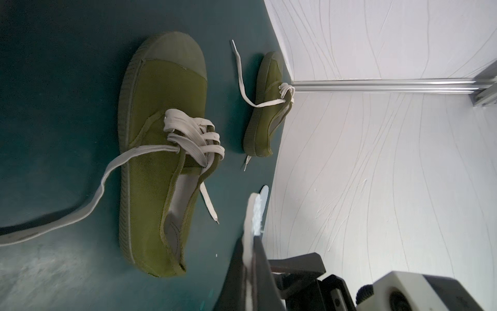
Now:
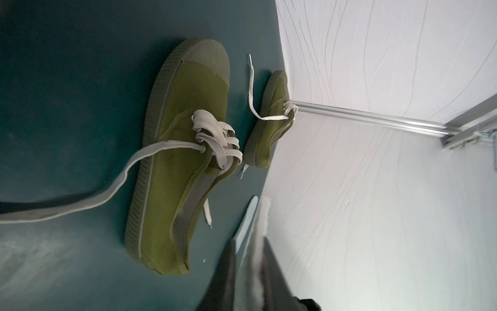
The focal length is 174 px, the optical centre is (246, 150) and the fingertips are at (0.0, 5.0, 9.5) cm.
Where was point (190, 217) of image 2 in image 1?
[182, 219]
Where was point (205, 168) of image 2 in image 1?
[181, 169]
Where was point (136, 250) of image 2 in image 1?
[129, 257]
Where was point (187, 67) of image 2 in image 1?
[150, 66]
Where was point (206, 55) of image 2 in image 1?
[171, 50]
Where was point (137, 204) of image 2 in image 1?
[122, 213]
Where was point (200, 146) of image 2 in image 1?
[174, 147]
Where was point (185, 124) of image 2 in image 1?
[159, 126]
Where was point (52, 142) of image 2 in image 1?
[17, 165]
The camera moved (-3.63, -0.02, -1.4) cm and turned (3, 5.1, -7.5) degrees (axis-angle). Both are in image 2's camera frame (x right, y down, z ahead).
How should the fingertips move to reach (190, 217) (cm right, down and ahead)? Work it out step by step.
Match in image 1: (182, 219)
Lens distortion: small
With the camera's turn undone = (182, 219) rotated by (-3, -5.1, 7.5) degrees = (152, 222)
Shift in x = 152 − 190 = -38 px
Pixels from centre = 152 − 246 = -94 px
Depth = (focal length × move right − pixels from centre × move ahead) / shift = (174 × (-3.63) − (-94) × (-1.4)) / (-38) = (-631.62 − 131.6) / (-38) = -763.22 / (-38) = 20.1 cm
Right of the camera ≈ -6.5 cm
Down from the camera ≈ 7.2 cm
From the fingertips = (right, down, depth) − fingertips = (-6.5, 7.2, 20.1) − (0.0, 5.0, 9.5) = (-6.5, 2.2, 10.6) cm
Between the fingers? no
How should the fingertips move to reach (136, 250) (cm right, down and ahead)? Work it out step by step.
Match in image 1: (129, 257)
Lens distortion: small
With the camera's turn undone = (129, 257) rotated by (-3, -5.1, 7.5) degrees = (85, 259)
Shift in x = 85 − 136 = -51 px
Pixels from centre = 85 − 246 = -161 px
Depth = (focal length × move right − pixels from centre × move ahead) / shift = (174 × (-3.63) − (-161) × (-1.4)) / (-51) = (-631.62 − 225.4) / (-51) = -857.02 / (-51) = 16.8 cm
Right of the camera ≈ -10.6 cm
Down from the camera ≈ 9.0 cm
From the fingertips = (right, down, depth) − fingertips = (-10.6, 9.0, 16.8) − (0.0, 5.0, 9.5) = (-10.6, 4.0, 7.3) cm
Between the fingers? no
